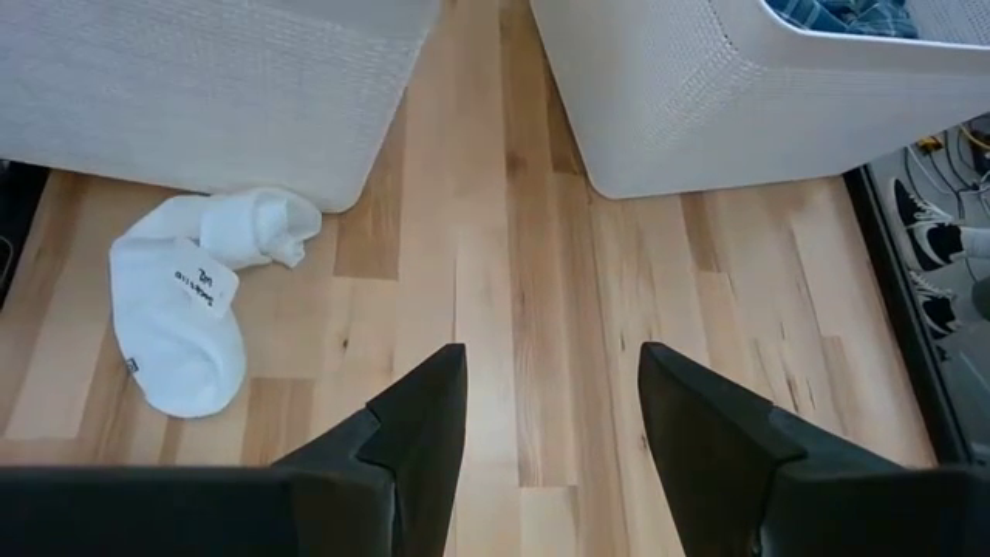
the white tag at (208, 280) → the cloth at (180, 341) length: 4.0 cm.
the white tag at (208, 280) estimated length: 4.1 cm.
